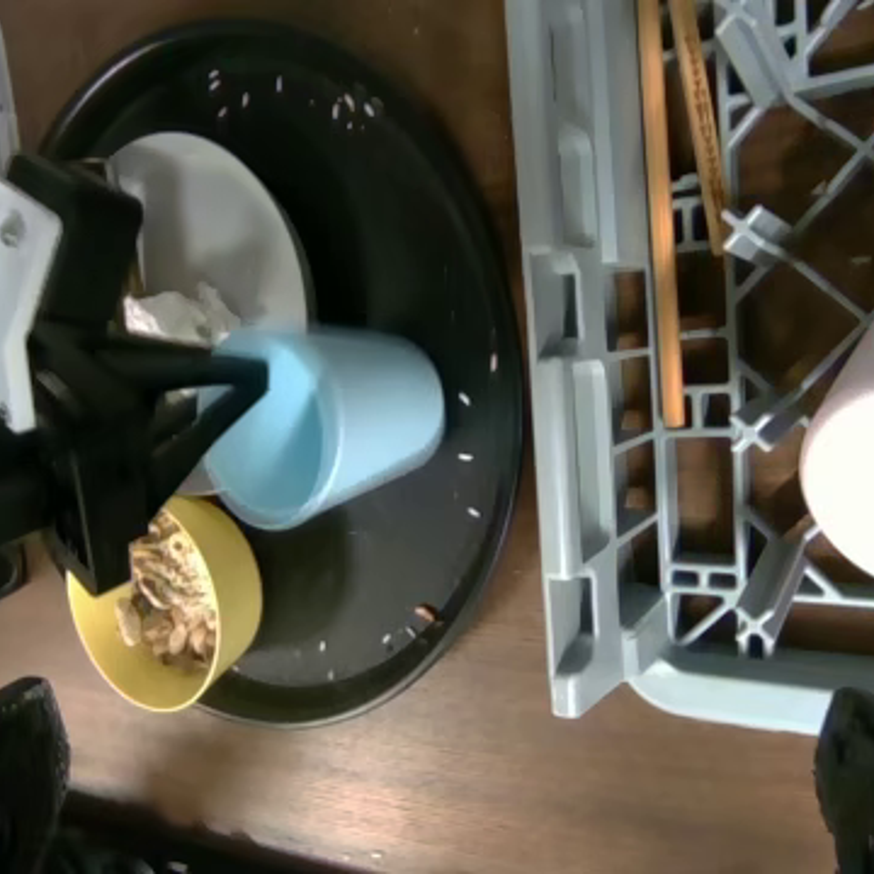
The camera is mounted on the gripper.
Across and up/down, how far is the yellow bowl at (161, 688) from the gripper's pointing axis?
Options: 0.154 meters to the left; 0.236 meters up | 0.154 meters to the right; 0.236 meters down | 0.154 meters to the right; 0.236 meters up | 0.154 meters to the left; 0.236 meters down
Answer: 0.154 meters to the left; 0.236 meters down
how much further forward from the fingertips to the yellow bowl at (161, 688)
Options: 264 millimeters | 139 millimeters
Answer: 264 millimeters
